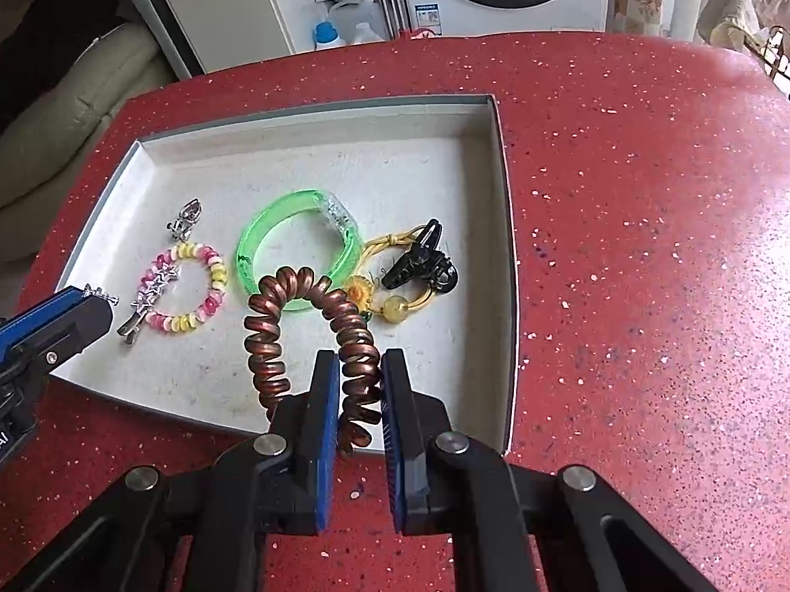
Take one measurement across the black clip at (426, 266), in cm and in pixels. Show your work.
Physical size: about 3.0 cm
Edges: (407, 251), (453, 288)
Apparent size = sqrt((453 - 407)^2 + (288 - 251)^2) = 59 px
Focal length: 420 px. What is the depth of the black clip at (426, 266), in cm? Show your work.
Depth = focal length * physical size / apparent size = 420 * 3.0 / 59 = 21.4 cm
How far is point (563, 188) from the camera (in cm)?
23.0
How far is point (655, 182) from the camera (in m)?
0.215
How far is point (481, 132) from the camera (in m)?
0.258
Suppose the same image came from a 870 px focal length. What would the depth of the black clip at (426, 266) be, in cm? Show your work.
Depth = focal length * physical size / apparent size = 870 * 3.0 / 59 = 44.2 cm
